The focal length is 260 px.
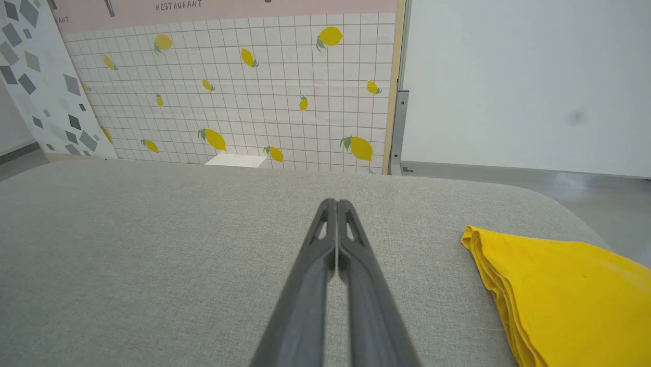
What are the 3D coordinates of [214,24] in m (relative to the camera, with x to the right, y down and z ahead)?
(-0.354, -0.508, 0.812)

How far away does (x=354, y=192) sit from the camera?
1.291 feet

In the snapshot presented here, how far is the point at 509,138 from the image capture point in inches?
37.02

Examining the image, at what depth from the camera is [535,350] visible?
171mm

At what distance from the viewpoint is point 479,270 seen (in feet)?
0.83

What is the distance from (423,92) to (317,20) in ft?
1.45

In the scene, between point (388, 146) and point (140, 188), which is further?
point (388, 146)

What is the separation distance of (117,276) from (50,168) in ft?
1.55

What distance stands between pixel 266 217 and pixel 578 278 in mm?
329

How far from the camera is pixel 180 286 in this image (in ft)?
0.83

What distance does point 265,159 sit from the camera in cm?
101.8

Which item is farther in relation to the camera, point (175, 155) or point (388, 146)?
point (175, 155)

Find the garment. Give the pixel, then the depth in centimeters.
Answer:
(566, 288), 21.3 centimeters

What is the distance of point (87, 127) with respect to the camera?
3.813 ft

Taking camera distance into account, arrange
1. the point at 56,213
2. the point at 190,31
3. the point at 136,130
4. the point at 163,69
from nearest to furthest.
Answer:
1. the point at 56,213
2. the point at 190,31
3. the point at 163,69
4. the point at 136,130

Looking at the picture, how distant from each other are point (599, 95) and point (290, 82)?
3.353 feet

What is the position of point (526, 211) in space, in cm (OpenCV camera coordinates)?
(28.4, 4.0, 35.6)

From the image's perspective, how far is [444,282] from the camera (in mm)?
250
